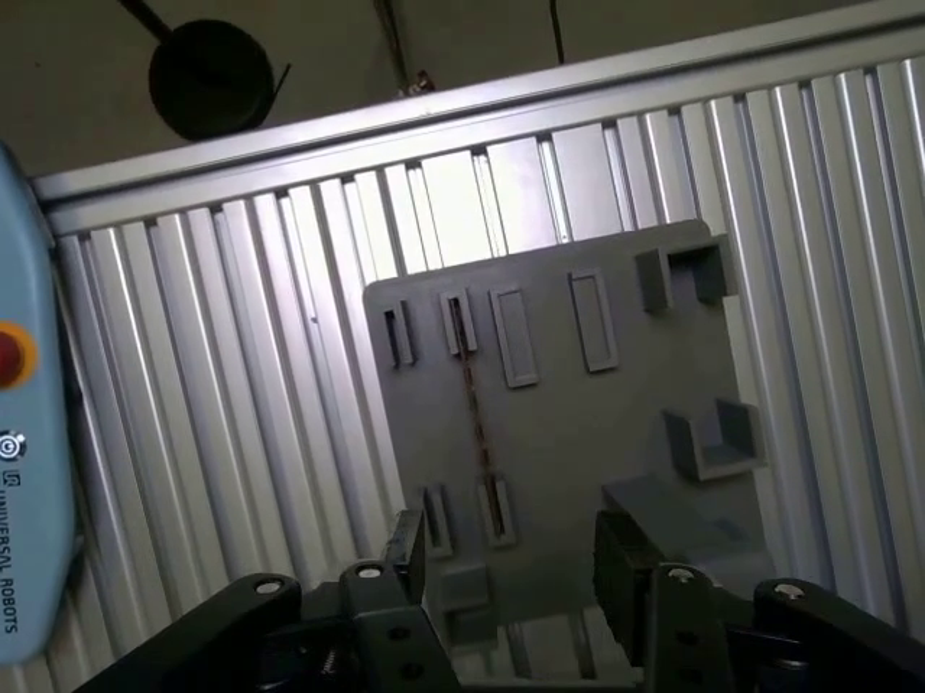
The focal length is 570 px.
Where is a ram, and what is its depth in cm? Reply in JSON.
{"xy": [471, 409], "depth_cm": 33.2}
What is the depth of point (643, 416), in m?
0.335
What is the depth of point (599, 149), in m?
0.335
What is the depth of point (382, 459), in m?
0.343
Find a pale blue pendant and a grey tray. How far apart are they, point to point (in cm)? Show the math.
Pale blue pendant: pixel (22, 475), depth ~ 30.7 cm
Grey tray: pixel (578, 432), depth ~ 33.5 cm
Offset across the image ~ 30.8 cm
Depth offset = 33.5 - 30.7 = 2.8 cm
Distance = sqrt(offset across the image**2 + depth offset**2) = sqrt(30.8**2 + 2.8**2) = 30.9 cm
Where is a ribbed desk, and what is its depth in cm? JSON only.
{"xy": [217, 406], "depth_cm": 34.0}
